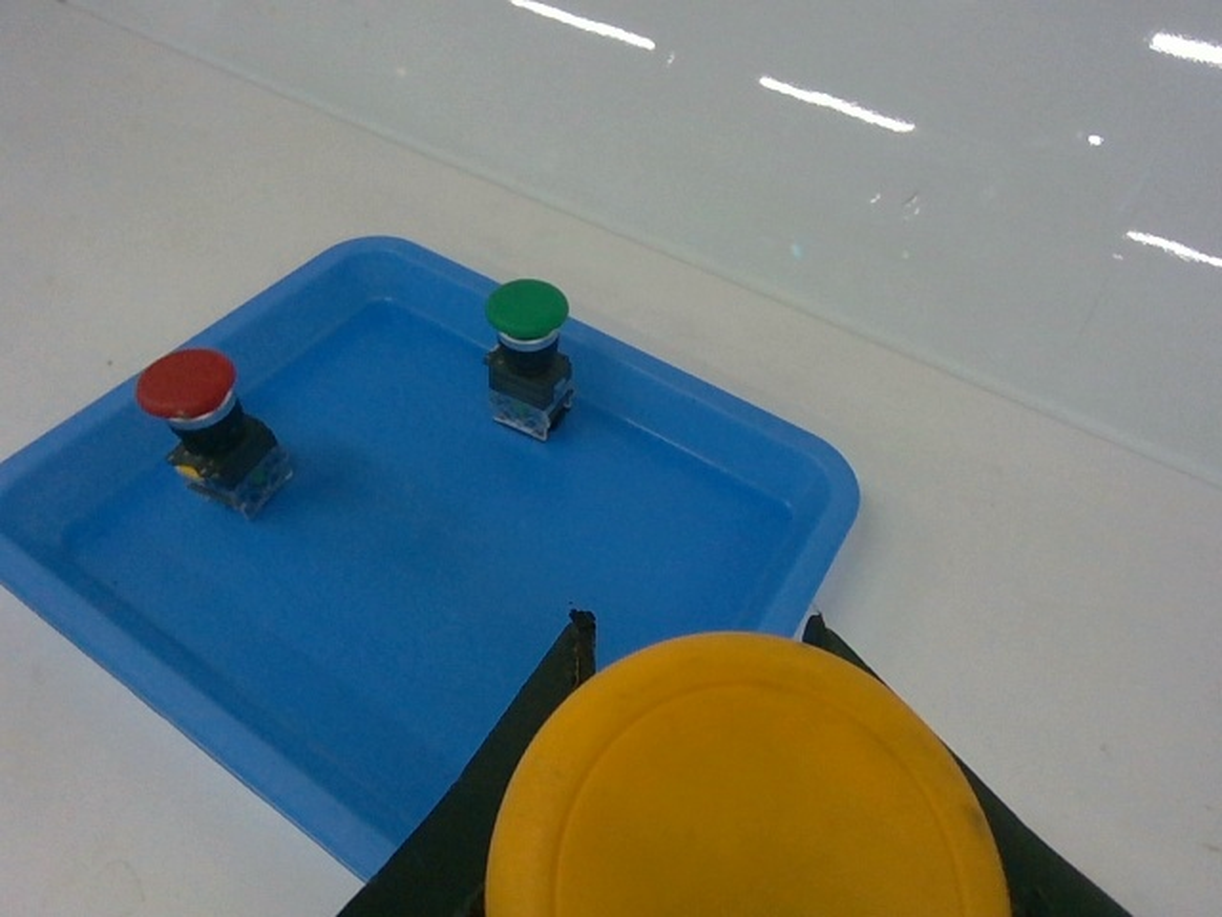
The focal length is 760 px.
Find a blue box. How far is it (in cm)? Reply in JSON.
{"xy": [802, 499], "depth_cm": 37.4}
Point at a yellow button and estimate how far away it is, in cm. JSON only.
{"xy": [747, 784], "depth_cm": 6.4}
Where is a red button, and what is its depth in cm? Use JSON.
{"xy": [197, 407], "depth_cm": 30.6}
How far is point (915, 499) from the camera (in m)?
0.396
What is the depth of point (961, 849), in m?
0.062
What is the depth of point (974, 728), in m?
0.323
